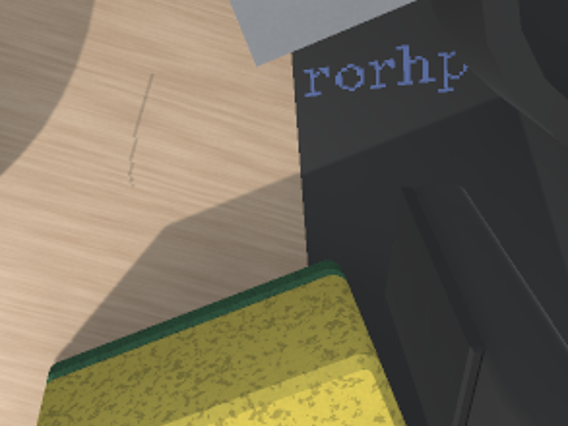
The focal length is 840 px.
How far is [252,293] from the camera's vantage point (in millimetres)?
191

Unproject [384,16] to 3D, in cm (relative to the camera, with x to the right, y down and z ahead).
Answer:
(2.0, -4.0, 17.3)

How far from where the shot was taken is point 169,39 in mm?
170

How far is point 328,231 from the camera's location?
0.191 metres

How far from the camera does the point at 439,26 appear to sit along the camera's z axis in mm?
175

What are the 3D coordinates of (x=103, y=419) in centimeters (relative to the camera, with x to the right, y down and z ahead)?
(-3.6, 4.2, 16.9)

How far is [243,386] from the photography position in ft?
0.534

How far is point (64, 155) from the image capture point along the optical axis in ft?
0.581

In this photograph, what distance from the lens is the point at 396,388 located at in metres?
0.211

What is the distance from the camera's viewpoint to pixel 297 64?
0.574 ft

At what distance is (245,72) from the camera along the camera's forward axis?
17.5cm
